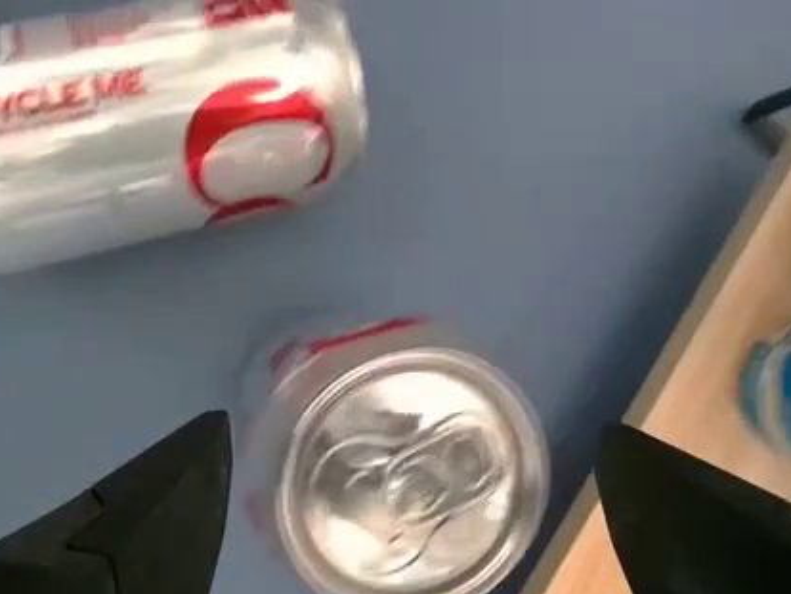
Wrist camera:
[INFO] tool tip to the upright can at pixel (404, 476) along axis (millimeters): 19
[INFO] jaw alignment to the upright can at pixel (404, 476) (millimeters; positive means right and down): -1, +17
